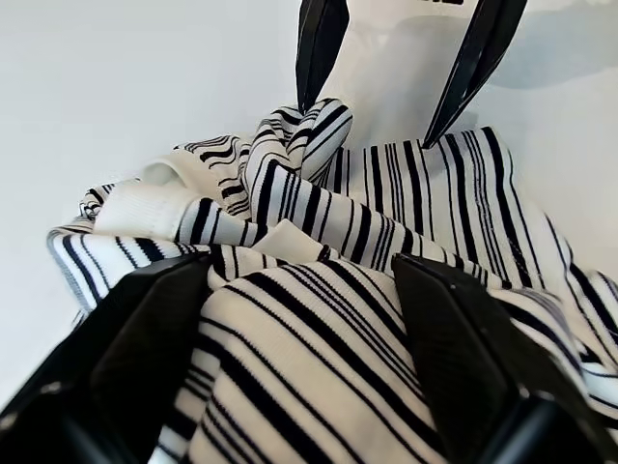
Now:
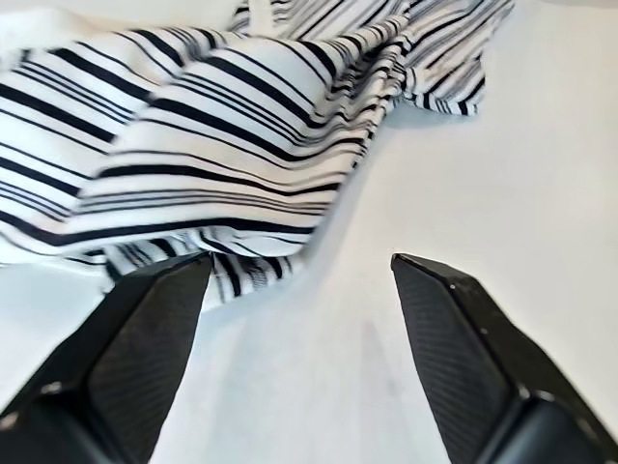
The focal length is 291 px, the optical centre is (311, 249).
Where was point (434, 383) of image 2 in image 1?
on the gripper
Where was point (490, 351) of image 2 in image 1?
on the gripper
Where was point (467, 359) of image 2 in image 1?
on the gripper
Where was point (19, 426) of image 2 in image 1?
on the gripper
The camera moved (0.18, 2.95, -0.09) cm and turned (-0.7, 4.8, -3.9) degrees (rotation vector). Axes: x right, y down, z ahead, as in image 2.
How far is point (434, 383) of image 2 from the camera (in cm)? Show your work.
Match in image 1: it moves with the camera, so can't triangulate
Depth by eye ≈ 7.2 cm
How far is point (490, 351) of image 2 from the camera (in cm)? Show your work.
Match in image 1: it moves with the camera, so can't triangulate
Depth by eye ≈ 5.4 cm
